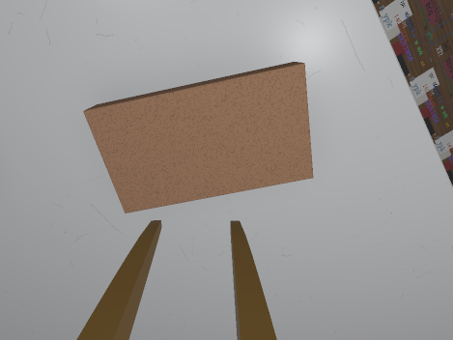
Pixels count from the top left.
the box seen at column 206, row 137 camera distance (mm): 211
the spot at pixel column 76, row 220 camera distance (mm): 275
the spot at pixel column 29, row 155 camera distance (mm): 240
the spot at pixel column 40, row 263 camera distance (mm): 299
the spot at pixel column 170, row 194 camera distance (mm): 234
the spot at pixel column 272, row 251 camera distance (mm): 306
